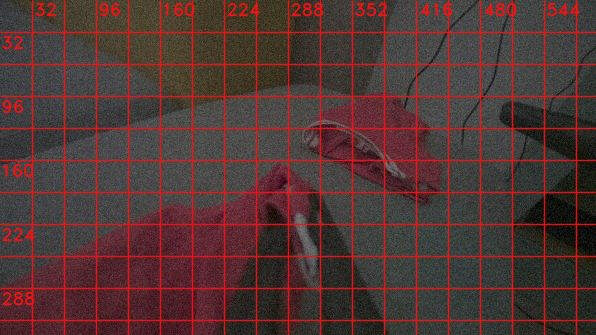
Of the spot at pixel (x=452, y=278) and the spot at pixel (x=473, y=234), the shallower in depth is the spot at pixel (x=452, y=278).
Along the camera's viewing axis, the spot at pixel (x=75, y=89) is 40.6 centimeters out.
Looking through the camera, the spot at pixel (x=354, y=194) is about 26.3 centimeters away.
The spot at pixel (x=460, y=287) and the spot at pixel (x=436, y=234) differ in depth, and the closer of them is the spot at pixel (x=460, y=287).
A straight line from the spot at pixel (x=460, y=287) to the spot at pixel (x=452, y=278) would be 0.9 centimeters long.
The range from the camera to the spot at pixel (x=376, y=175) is 27.2 centimeters.
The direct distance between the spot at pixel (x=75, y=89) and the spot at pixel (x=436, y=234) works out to 63.4 centimeters.
